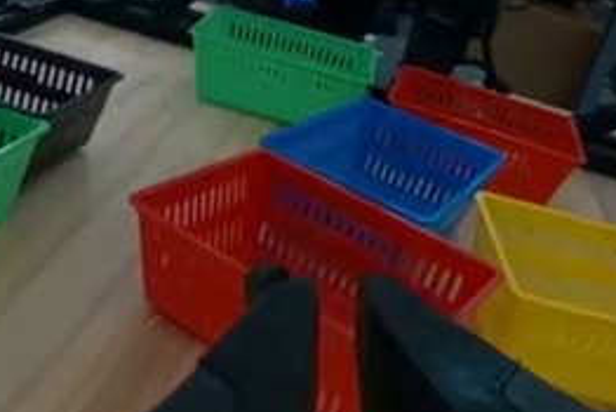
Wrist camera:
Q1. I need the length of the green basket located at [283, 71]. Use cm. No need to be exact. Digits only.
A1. 15

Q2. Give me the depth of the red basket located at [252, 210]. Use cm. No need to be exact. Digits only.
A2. 44

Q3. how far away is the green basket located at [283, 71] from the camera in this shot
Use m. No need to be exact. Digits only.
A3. 0.65

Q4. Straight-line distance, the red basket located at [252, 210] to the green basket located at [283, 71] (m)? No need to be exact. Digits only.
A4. 0.23

